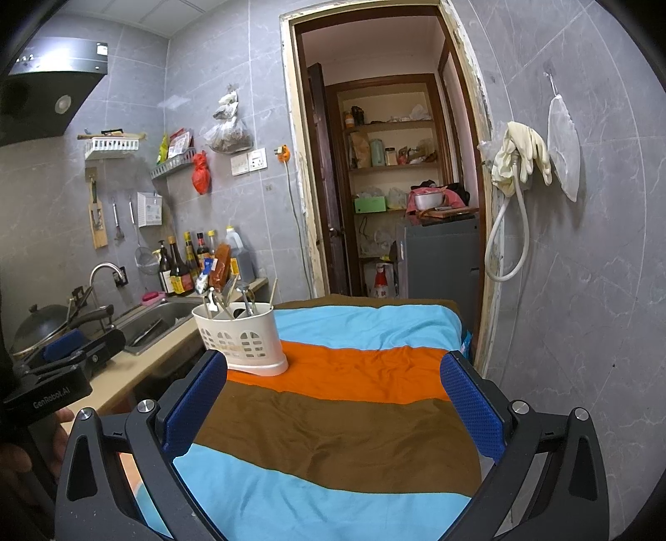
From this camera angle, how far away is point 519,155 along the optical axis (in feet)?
1.782

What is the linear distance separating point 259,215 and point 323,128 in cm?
89.3

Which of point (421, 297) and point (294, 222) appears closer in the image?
point (294, 222)

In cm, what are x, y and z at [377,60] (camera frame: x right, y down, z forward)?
(41.0, -191.0, 160.7)

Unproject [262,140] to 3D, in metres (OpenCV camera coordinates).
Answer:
(-0.279, -0.562, 0.909)

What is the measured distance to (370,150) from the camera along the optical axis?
1993mm

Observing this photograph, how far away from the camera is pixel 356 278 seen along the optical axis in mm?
2266

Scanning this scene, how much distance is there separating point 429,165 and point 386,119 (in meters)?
0.564

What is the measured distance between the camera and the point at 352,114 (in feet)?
6.245

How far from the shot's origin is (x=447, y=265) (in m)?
1.242

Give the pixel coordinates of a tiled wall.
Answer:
(583, 291)

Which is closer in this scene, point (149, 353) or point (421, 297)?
point (149, 353)

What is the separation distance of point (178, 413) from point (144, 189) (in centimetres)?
131.6

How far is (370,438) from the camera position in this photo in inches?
11.26

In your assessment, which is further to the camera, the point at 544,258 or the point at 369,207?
the point at 369,207

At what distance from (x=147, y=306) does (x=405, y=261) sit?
1.295m

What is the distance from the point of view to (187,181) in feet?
3.450

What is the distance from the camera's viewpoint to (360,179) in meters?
2.121
